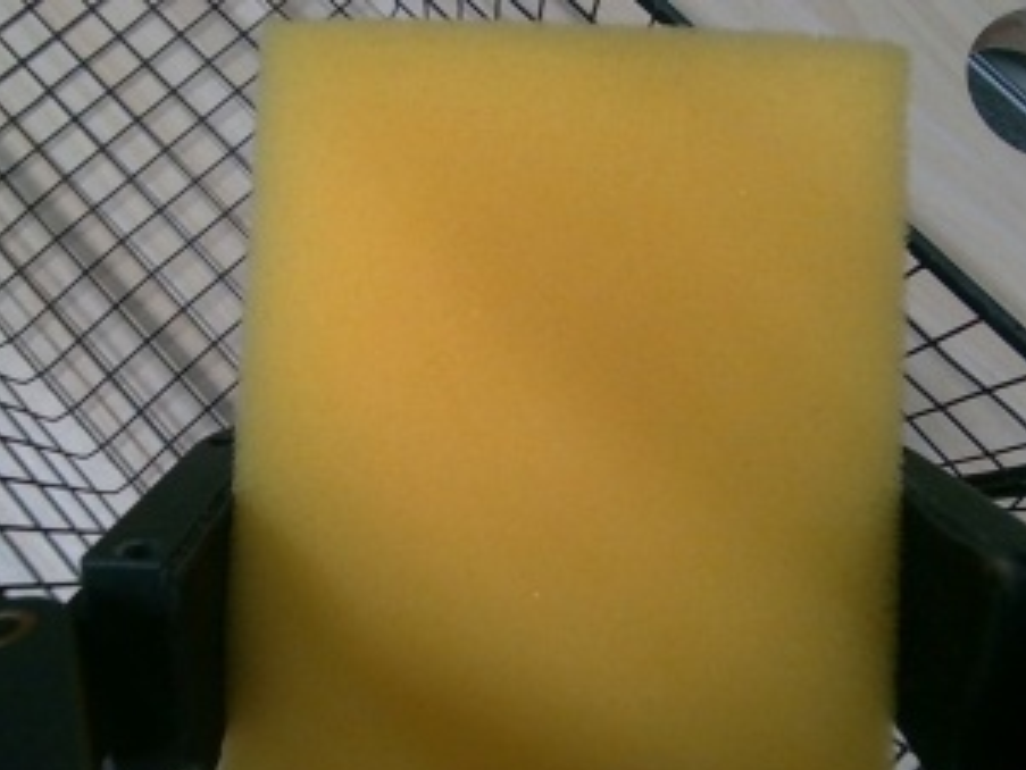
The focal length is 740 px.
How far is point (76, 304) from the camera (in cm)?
20.0
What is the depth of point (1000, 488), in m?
0.153
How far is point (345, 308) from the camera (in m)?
0.070
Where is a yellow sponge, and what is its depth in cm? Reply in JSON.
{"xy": [567, 424], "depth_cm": 7.0}
